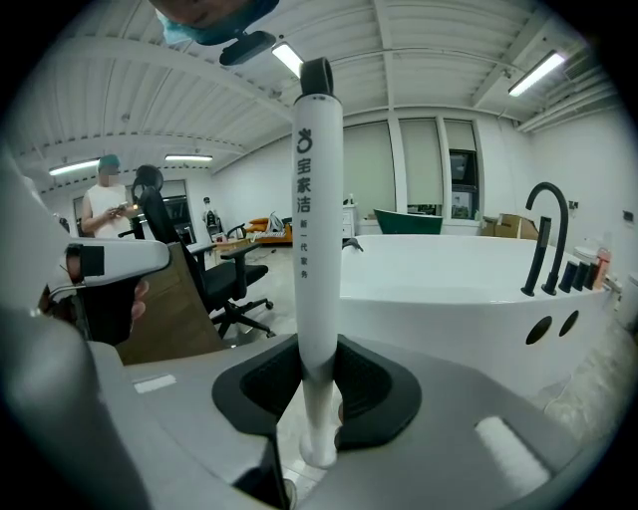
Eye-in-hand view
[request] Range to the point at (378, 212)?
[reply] roughly 230.3 centimetres
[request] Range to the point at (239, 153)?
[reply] roughly 317.3 centimetres
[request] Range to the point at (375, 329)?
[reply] roughly 30.8 centimetres
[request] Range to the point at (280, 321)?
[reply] roughly 105.6 centimetres
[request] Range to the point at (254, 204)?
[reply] roughly 385.9 centimetres
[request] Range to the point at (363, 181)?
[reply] roughly 284.1 centimetres
